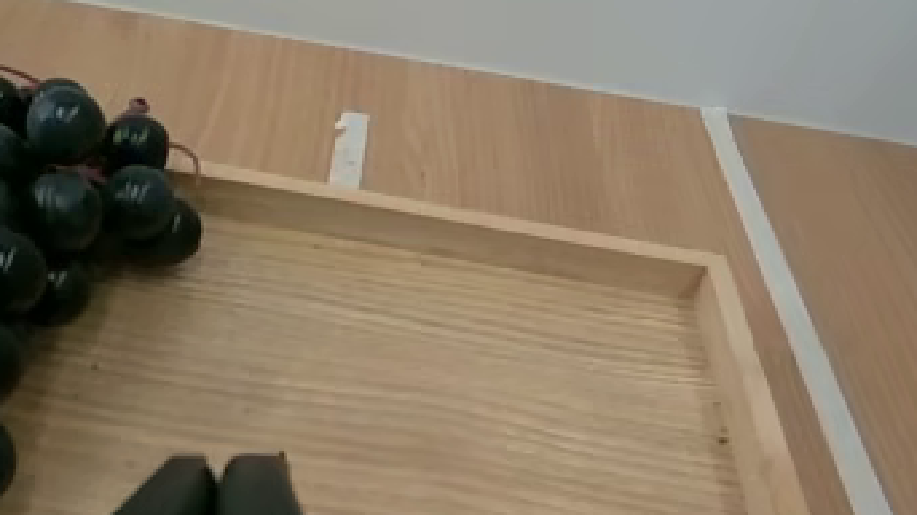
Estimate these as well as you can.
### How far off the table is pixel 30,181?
5.7 centimetres.

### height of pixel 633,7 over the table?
4.3 centimetres.

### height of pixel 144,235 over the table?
3.5 centimetres.

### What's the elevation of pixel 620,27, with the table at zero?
3.2 centimetres.

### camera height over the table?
22.0 centimetres.

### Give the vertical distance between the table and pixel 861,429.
0.0 centimetres.

